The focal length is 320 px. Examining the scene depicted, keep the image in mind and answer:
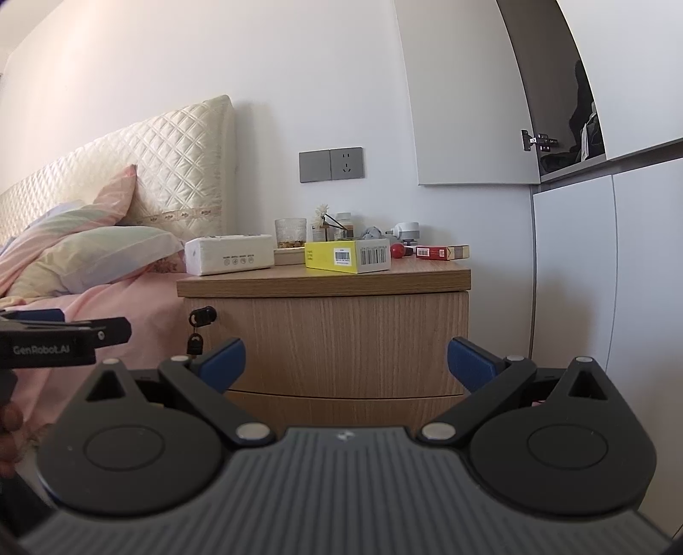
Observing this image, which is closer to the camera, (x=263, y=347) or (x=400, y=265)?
(x=263, y=347)

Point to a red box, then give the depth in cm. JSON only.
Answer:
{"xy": [442, 252], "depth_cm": 49.1}

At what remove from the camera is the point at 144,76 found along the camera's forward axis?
2.783 feet

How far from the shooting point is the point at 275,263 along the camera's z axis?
1.901 feet

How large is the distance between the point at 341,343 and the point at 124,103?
1193 mm

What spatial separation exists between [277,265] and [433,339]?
321mm

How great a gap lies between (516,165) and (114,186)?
1.103m

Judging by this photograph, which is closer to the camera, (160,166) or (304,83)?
(160,166)

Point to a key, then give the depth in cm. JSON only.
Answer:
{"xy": [197, 342], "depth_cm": 39.0}

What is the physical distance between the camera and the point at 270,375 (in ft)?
1.347

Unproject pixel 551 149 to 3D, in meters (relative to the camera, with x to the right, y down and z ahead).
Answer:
(0.569, -0.318, 0.708)

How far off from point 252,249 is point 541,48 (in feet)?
3.313

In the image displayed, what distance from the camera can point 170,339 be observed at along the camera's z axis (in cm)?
47.5

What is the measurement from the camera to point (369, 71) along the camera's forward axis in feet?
2.563

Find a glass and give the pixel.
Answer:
(290, 233)

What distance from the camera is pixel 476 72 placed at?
72.0 centimetres

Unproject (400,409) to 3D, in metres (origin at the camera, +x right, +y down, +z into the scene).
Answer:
(0.070, 0.193, 0.386)

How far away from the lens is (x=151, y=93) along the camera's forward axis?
2.794 feet

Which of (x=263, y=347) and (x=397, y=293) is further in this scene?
(x=263, y=347)

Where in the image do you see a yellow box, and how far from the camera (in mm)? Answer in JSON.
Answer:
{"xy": [348, 255], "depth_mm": 387}

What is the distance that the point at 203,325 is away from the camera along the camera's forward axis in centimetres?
39.8

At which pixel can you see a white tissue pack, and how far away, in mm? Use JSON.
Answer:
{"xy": [231, 260], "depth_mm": 478}

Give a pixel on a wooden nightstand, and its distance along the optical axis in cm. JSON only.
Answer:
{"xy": [325, 284], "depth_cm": 38.0}
